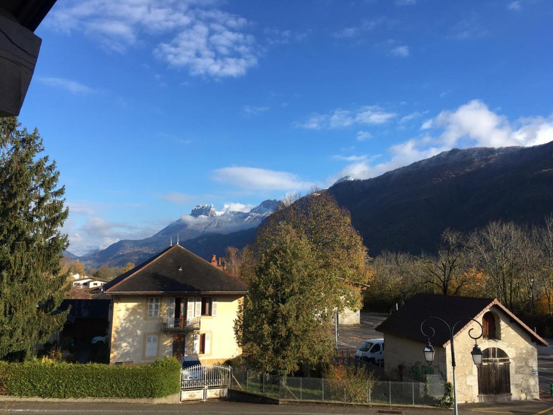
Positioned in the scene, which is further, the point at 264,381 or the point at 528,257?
the point at 528,257

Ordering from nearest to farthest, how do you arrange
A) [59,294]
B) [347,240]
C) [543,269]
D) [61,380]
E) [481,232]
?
[61,380] < [59,294] < [347,240] < [543,269] < [481,232]

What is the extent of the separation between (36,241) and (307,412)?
20771 millimetres

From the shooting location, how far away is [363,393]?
2308 cm

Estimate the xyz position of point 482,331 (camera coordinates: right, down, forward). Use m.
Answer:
(12.29, 7.39, 22.53)

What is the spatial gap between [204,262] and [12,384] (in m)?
17.1

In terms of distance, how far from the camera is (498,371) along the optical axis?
24.2 m

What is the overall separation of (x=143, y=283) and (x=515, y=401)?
2753 cm

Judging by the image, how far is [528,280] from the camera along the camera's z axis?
51.5m

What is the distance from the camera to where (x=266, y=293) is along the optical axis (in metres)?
22.8

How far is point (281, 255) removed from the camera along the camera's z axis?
23969 millimetres

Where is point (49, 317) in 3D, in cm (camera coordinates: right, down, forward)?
(-1531, 740, 2539)

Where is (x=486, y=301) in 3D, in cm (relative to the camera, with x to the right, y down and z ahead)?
(1358, 607, 2439)

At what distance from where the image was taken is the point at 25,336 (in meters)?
24.3

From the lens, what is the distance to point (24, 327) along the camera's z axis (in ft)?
79.7

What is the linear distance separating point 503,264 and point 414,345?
1382 inches

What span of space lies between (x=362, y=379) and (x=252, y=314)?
8003 mm

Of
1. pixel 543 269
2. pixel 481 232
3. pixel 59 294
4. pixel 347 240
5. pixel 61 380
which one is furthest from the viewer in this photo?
pixel 481 232

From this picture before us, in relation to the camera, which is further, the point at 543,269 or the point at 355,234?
the point at 543,269

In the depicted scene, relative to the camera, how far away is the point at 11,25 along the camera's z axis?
211 centimetres

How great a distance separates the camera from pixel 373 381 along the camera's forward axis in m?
23.8

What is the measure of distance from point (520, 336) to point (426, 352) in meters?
12.3

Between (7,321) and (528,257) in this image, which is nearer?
(7,321)
